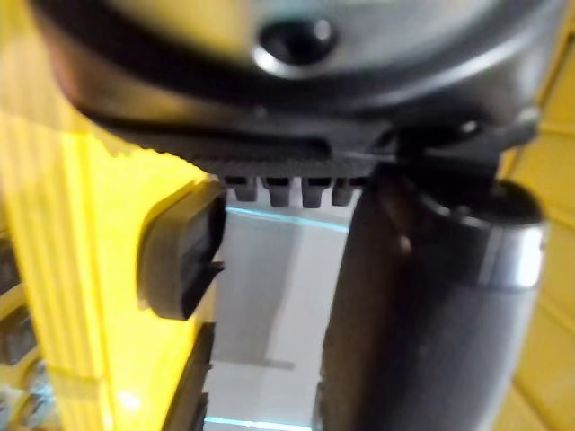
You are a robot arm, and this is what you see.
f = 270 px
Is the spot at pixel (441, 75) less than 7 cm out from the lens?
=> Yep
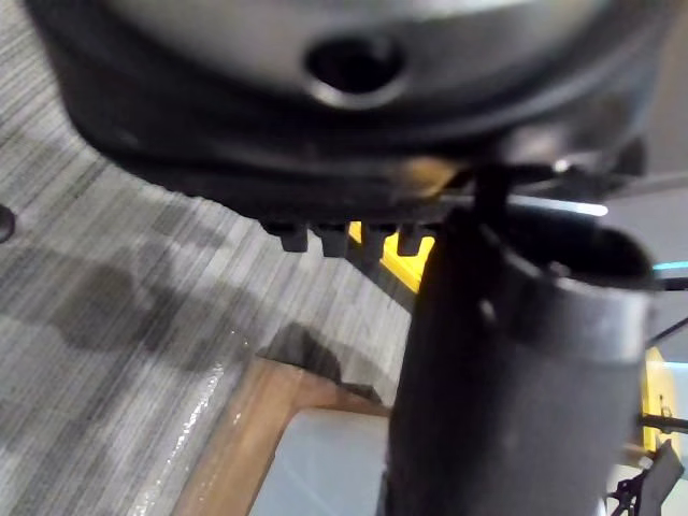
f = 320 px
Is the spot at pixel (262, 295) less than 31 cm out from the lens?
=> Nope
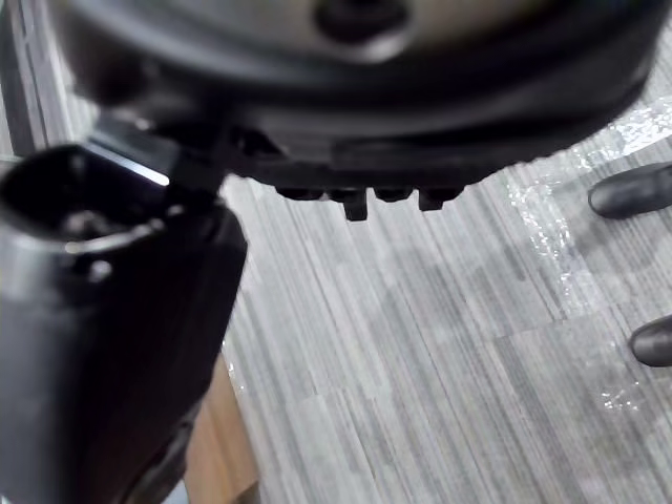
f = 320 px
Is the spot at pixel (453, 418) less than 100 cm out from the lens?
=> Yep
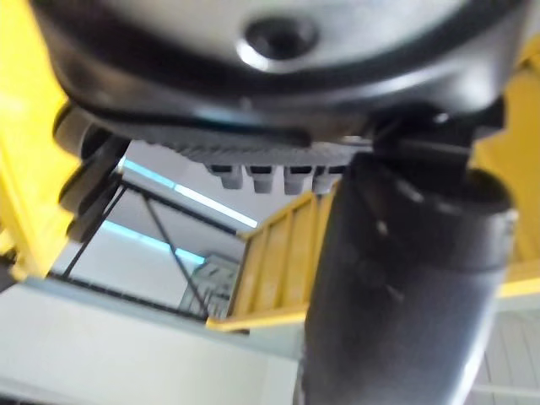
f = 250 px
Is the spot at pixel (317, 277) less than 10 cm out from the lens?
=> Yep
